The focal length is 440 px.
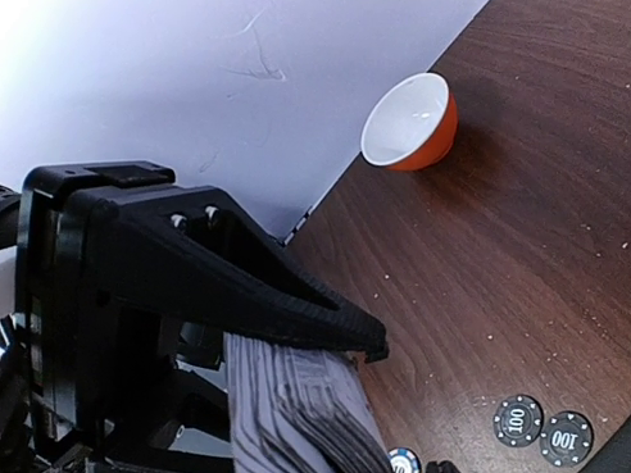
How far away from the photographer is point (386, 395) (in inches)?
14.53

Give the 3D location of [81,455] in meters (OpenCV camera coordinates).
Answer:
(-0.083, 0.075, 0.124)

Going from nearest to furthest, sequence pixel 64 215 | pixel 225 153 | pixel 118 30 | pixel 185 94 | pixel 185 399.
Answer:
1. pixel 64 215
2. pixel 185 399
3. pixel 118 30
4. pixel 185 94
5. pixel 225 153

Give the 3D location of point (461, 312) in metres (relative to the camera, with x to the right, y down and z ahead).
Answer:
(0.121, 0.063, 0.346)

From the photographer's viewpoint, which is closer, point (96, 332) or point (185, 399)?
point (96, 332)

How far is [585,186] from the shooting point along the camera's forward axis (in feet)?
0.976

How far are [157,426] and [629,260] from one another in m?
0.299

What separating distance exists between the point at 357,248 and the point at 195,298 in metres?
0.401

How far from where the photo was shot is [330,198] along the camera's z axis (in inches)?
23.12

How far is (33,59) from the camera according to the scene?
459 millimetres

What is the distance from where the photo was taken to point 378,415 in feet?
1.198

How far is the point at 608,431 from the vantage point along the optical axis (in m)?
0.211

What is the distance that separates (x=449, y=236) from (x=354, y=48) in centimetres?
31.8

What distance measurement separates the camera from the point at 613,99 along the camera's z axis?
0.301m

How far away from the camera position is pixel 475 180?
396 millimetres

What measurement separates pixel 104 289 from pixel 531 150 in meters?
0.367

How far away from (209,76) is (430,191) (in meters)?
0.324

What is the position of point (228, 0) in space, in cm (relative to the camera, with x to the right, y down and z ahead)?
(-11.4, -29.7, 49.0)

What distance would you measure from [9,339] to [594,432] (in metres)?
0.306

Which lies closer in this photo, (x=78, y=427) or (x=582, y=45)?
(x=78, y=427)

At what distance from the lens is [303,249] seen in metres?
0.583

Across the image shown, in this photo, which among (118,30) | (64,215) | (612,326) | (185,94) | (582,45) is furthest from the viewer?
(185,94)

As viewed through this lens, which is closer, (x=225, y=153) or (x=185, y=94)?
(x=185, y=94)
